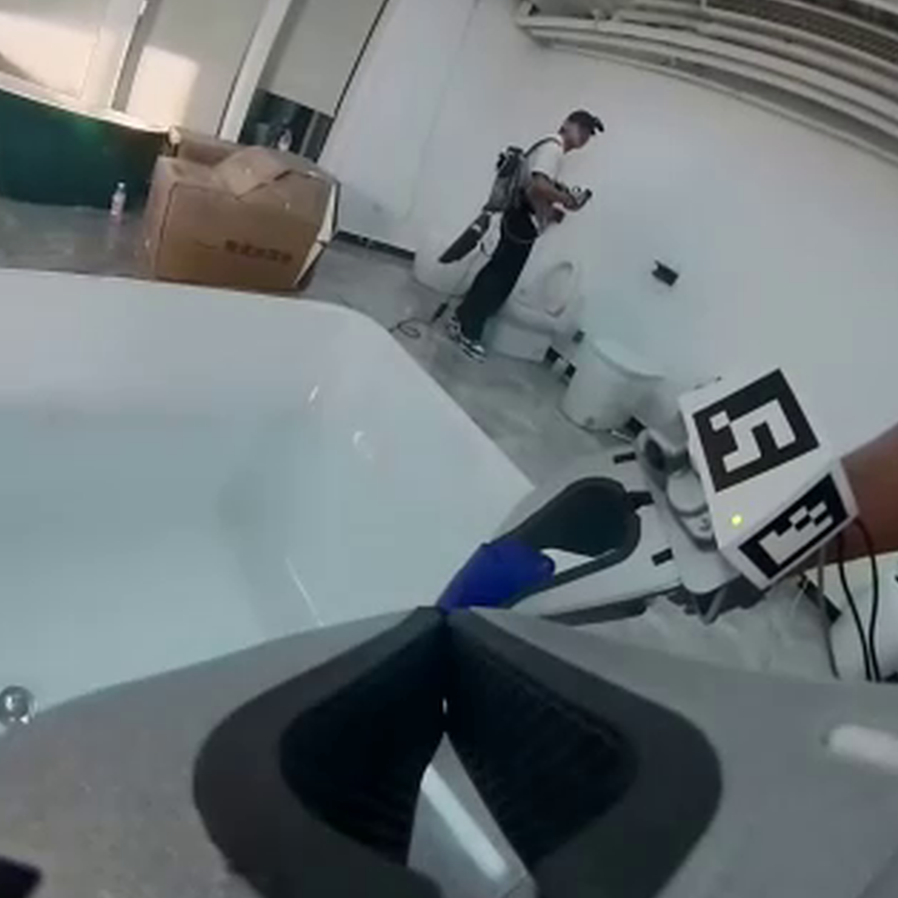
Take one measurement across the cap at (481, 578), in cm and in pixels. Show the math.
Physical size ≈ 6.5 cm
Opposite edges: (442, 592), (548, 557)
Size in the image = √((548 - 442)² + (592 - 557)²) = 112 px
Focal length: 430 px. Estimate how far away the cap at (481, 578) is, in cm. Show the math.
Depth = focal length · physical size / size in the image = 430 · 6.5 / 112 = 25.0 cm
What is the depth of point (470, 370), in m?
2.69
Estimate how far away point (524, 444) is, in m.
2.24
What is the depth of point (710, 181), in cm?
269.1
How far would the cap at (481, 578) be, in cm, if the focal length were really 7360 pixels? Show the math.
Depth = focal length · physical size / size in the image = 7360 · 6.5 / 112 = 427.1 cm
